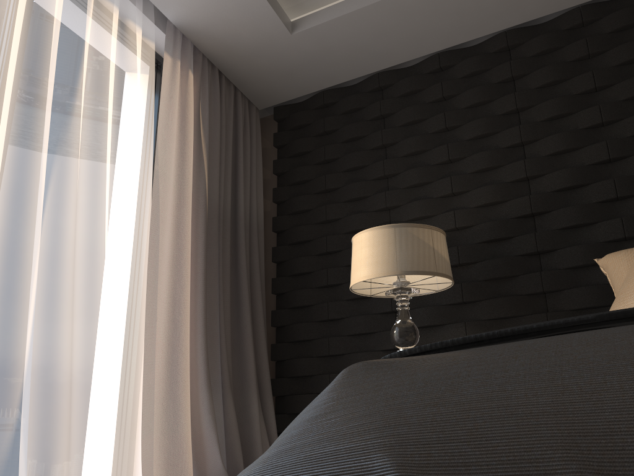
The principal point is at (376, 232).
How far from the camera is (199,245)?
2754 mm

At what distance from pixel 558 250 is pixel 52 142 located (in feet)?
7.39

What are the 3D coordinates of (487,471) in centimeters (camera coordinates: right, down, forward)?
(10, 21, 47)

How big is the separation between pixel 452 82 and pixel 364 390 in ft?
9.03

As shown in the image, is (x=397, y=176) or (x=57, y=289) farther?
(x=397, y=176)

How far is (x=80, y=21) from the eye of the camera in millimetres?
2293

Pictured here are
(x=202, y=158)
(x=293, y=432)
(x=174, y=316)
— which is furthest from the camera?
(x=202, y=158)

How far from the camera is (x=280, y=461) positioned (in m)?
0.60

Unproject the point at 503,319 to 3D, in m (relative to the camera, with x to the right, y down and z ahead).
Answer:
(0.62, 0.43, 2.70)

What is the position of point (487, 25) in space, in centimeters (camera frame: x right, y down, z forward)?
(62, -115, 304)

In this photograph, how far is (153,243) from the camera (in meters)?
2.54

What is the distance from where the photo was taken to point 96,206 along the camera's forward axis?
7.37 ft

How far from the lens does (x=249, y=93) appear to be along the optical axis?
11.7 feet

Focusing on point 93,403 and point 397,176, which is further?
point 397,176

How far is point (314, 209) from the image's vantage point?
11.0 feet

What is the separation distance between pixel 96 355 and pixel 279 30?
1.89 m

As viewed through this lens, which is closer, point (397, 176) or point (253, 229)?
point (397, 176)

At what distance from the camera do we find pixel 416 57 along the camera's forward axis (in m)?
3.28

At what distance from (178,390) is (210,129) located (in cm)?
146

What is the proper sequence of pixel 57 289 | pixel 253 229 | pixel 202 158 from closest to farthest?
pixel 57 289 < pixel 202 158 < pixel 253 229

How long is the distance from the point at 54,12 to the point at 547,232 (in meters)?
2.34

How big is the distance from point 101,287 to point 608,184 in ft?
7.56

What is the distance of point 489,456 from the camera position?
1.57 feet
